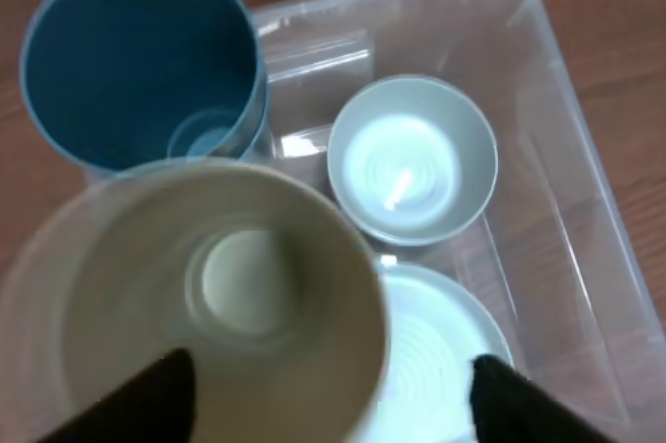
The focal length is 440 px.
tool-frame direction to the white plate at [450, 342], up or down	Down
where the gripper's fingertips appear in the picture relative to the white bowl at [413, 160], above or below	Below
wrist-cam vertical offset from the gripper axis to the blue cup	Up: 4.1 cm
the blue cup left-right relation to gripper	Left
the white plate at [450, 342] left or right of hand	Right
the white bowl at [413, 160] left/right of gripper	Right
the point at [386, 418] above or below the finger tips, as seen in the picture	Below
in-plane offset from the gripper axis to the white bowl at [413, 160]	Right: 6.1 cm; down: 4.1 cm
